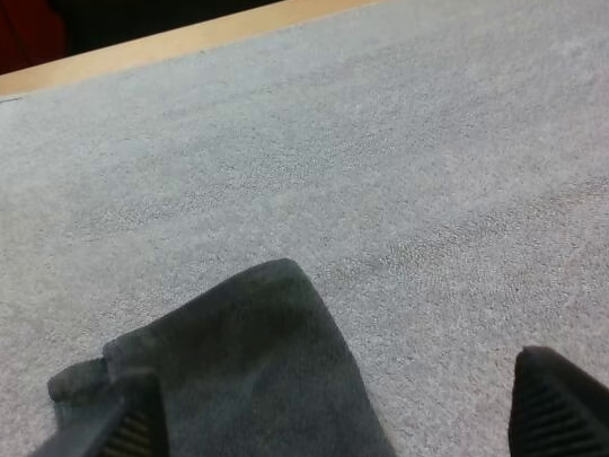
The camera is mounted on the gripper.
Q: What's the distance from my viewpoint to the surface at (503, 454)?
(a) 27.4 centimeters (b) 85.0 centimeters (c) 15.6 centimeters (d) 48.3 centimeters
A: a
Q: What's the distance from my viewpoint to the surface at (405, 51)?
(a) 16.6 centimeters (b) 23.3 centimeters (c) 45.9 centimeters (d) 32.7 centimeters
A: c
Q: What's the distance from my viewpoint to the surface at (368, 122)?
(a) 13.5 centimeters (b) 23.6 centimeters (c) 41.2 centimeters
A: c
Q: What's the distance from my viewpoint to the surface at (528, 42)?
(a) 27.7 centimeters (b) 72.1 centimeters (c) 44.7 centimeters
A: c
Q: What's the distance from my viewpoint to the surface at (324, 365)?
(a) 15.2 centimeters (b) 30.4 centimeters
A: b
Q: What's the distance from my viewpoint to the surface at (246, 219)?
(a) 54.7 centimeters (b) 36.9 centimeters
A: b
